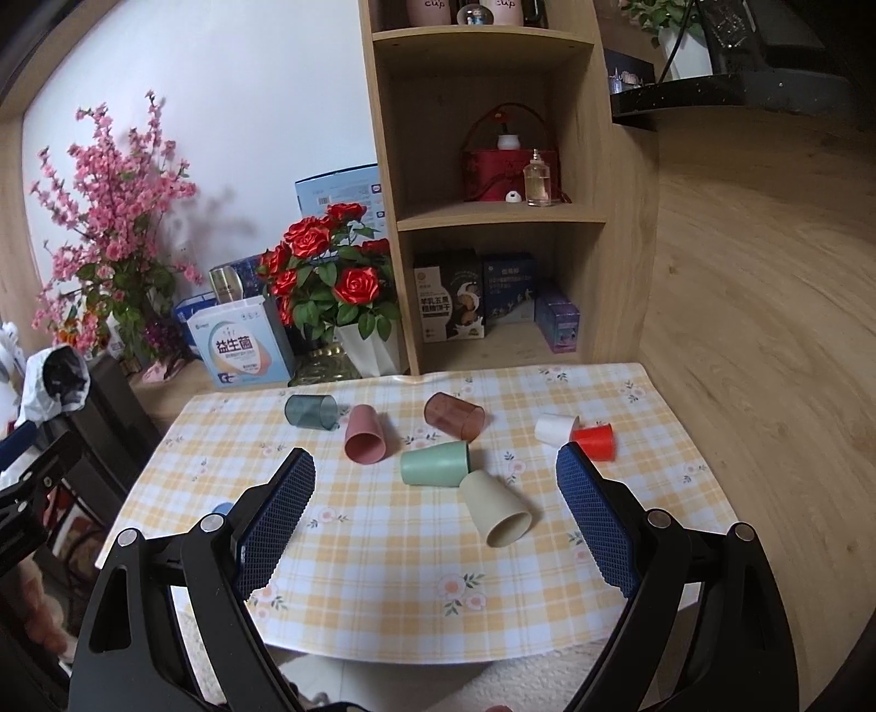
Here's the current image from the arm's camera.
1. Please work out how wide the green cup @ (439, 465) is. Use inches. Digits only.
2.4
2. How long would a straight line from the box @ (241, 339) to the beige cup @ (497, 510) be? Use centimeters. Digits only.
72.3
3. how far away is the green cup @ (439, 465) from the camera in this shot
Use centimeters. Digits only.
46.7
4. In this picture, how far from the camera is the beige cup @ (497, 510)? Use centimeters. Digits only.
38.1
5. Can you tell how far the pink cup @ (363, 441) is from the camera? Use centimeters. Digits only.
57.3
